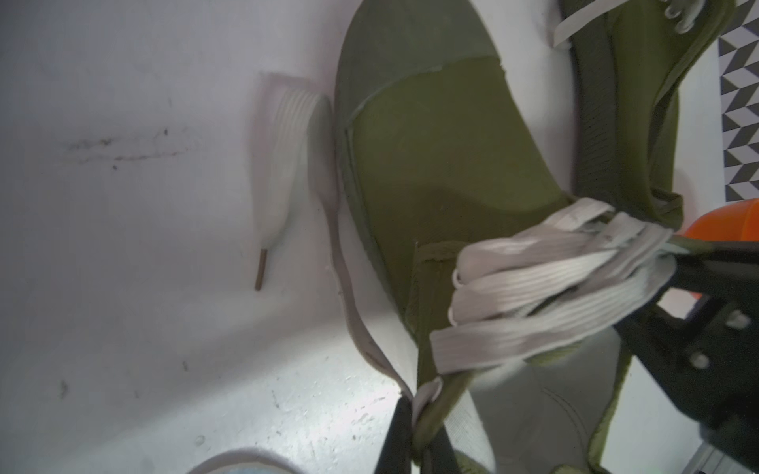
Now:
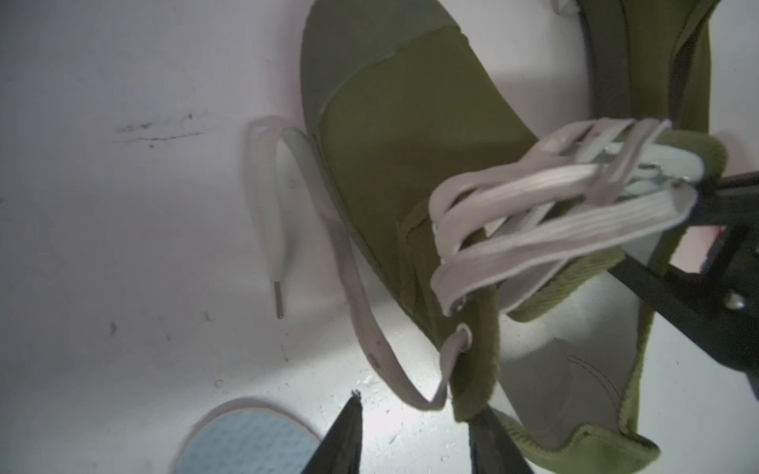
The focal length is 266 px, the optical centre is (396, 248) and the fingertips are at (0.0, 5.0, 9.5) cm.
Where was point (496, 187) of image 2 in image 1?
[527, 269]
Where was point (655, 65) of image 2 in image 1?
[639, 118]
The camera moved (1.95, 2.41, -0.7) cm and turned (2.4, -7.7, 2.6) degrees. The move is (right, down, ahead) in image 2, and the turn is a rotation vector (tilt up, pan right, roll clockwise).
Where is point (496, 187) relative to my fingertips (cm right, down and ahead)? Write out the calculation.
Match in image 1: (527, 269)
Lens distortion: small
Corrected for the turn = (527, 269) rotated by (-2.4, 7.7, -2.6) degrees = (577, 275)
Shift in y = 275 - 187 = 88 px
Pixels from centre = 275 - 248 = 27 px
Depth = (focal length * move down - pixels from centre * move ahead) / shift = (266 * 2.41 - 27 * (-0.7)) / 88 = (641.06 - (-18.9)) / 88 = 659.96 / 88 = 7.5 cm
Right of the camera = (x - centre x) * depth / focal length = (496 - 396) * 7.5 / 266 = 2.8 cm
Down from the camera = (y - centre y) * depth / focal length = (187 - 248) * 7.5 / 266 = -1.7 cm
From the fingertips = (right, down, depth) - fingertips = (2.8, -1.7, 7.5) - (0.0, 5.0, 9.5) = (2.8, -6.7, -2.0) cm
Between the fingers? no
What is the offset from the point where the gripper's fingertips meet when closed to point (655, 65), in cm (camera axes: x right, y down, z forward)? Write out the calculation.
Match in image 1: (639, 118)
Lens distortion: small
Corrected for the turn = (639, 118) rotated by (-2.4, 7.7, -2.6) degrees = (700, 101)
Shift in x = 700 - 655 = 45 px
Pixels from centre = 700 - 396 = 304 px
Depth = (focal length * move right - pixels from centre * move ahead) / shift = (266 * 1.95 - 304 * (-0.7)) / 45 = (518.7 - (-212.8)) / 45 = 731.5 / 45 = 16.3 cm
Right of the camera ≈ 15.9 cm
Down from the camera ≈ -10.6 cm
From the fingertips = (right, down, depth) - fingertips = (15.9, -10.6, 16.3) - (0.0, 5.0, 9.5) = (15.9, -15.6, 6.8) cm
Between the fingers? no
